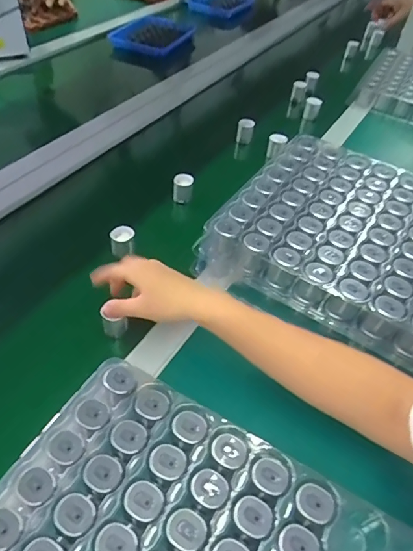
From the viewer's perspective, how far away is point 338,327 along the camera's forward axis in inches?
18.44

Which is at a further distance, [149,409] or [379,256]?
[379,256]

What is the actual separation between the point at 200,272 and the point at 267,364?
0.181 meters

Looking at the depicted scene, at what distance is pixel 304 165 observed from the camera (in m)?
0.627

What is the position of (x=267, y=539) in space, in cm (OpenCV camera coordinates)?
(4.6, 20.2, 31.8)

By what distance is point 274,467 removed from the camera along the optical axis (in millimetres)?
358

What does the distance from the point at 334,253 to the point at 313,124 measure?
0.547 meters

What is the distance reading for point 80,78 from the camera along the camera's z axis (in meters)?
1.343

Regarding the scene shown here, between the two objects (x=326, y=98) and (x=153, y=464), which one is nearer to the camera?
(x=153, y=464)

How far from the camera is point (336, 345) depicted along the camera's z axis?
0.395 meters

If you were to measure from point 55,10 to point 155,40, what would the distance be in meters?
0.301

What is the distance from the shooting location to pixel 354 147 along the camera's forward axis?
1.111 meters

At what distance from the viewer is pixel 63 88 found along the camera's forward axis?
4.538 feet

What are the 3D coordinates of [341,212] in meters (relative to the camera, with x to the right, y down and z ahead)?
(0.177, -0.081, 0.556)

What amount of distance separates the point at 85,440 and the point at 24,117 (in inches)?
43.73

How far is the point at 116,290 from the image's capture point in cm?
50.1

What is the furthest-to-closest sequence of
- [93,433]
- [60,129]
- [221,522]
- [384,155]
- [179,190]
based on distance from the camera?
1. [60,129]
2. [384,155]
3. [179,190]
4. [93,433]
5. [221,522]

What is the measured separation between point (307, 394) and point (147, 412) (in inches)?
6.03

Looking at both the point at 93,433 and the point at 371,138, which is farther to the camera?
the point at 371,138

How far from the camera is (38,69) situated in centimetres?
133.5

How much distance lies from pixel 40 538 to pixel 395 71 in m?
1.169

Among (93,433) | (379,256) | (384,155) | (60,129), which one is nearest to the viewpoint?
(93,433)

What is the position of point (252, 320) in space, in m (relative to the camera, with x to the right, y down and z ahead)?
(0.043, 0.043, 0.400)
